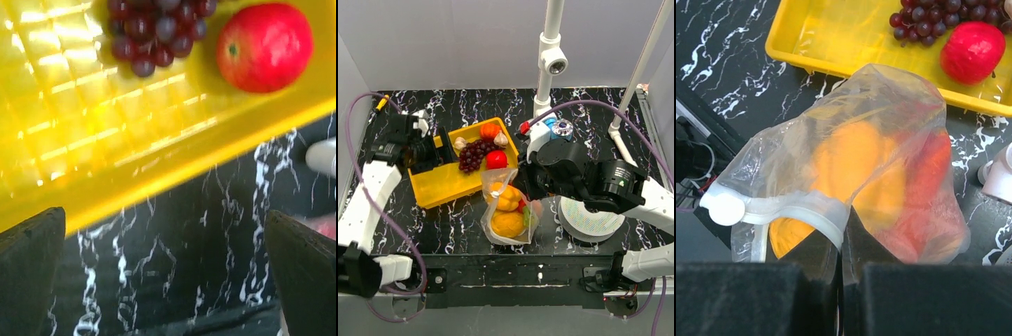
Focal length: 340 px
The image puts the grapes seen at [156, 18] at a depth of 26 cm.
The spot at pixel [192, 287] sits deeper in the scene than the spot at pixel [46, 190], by 10 cm.
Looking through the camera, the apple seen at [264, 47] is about 27 cm away.
